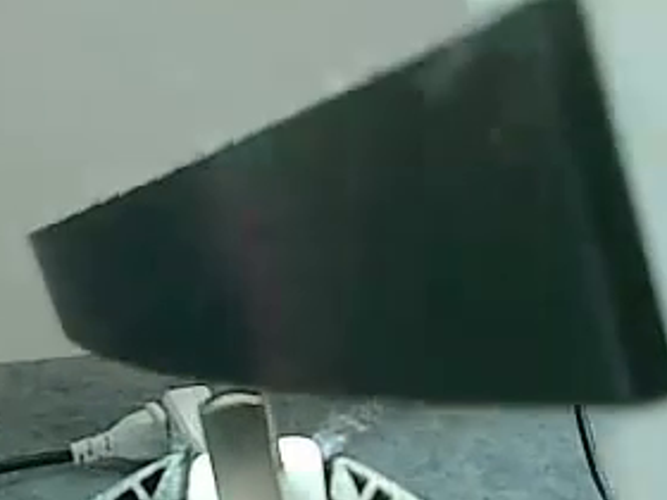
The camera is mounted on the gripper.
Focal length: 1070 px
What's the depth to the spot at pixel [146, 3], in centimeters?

48 centimeters

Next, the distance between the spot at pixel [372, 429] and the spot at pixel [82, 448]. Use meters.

0.14 meters

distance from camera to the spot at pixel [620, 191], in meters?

0.06 meters

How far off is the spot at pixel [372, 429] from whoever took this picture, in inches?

19 inches

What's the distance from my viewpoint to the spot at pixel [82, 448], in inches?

17 inches

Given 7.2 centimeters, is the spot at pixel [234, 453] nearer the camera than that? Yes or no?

no

